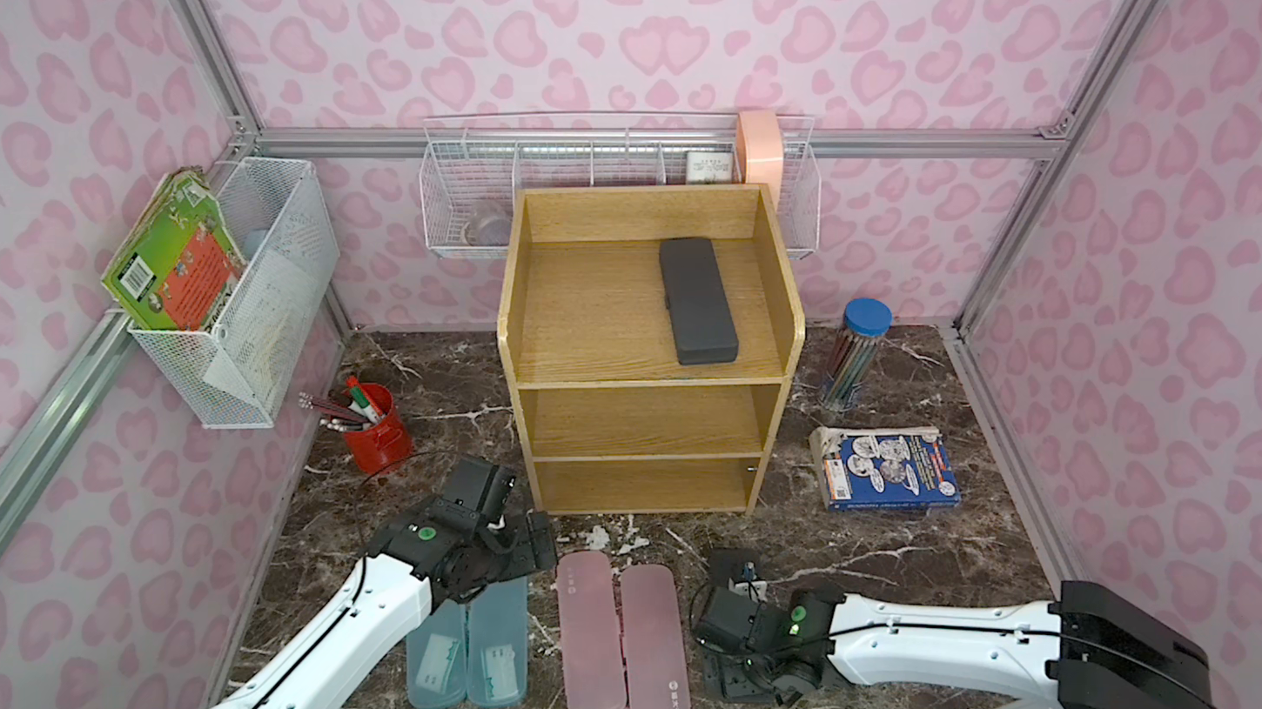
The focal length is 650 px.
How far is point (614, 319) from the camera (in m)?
0.795
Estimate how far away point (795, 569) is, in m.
0.928
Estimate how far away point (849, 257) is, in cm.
116.3
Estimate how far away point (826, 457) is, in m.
1.013
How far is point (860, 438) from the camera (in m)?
1.028
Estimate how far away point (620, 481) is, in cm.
99.6
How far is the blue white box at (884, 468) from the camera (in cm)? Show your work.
Endpoints: (813, 468), (954, 468)
Physical size ≈ 21.6 cm
Size in the image = 954 − 813 = 141 px
Depth = focal length × physical size / size in the image = 650 × 21.6 / 141 = 99.6 cm
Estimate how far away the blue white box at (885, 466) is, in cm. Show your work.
Endpoints: (885, 424), (885, 508)
Physical size ≈ 13.6 cm
Size in the image = 508 − 424 = 84 px
Depth = focal length × physical size / size in the image = 650 × 13.6 / 84 = 105.2 cm
